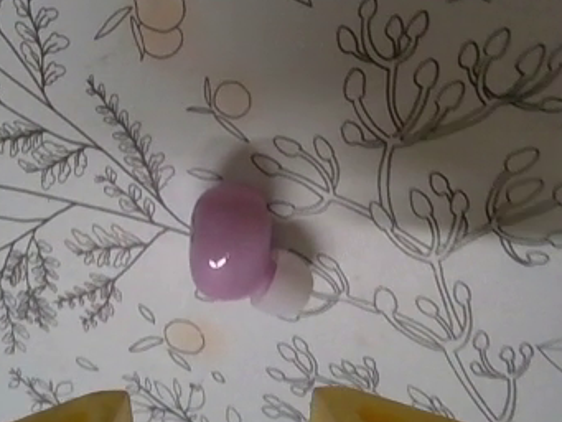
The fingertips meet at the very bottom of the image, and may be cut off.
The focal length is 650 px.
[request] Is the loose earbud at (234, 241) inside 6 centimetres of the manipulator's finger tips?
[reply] yes
